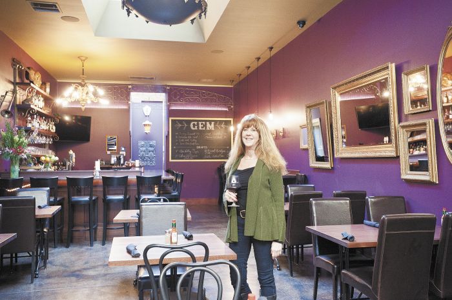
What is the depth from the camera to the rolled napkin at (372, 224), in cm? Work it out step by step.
Edge pixels: (363, 222), (379, 225)
Actual size across the view ≈ 14.6 cm
Size in pixels = √((379 − 363)² + (225 − 222)²) = 16 px
Focal length ≈ 380 px
Distance = focal length × actual size ÷ size in pixels = 380 × 14.6 ÷ 16 = 346.8 cm
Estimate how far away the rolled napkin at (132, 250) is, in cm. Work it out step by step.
Edge pixels: (126, 251), (139, 251)
Actual size across the view ≈ 8.0 cm
Size in pixels = 139 − 126 = 13 px
Distance = focal length × actual size ÷ size in pixels = 380 × 8.0 ÷ 13 = 233.8 cm
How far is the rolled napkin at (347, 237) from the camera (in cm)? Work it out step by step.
Edge pixels: (341, 234), (354, 238)
Actual size across the view ≈ 10.5 cm
Size in pixels = √((354 − 341)² + (238 − 234)²) = 14 px
Distance = focal length × actual size ÷ size in pixels = 380 × 10.5 ÷ 14 = 285.0 cm
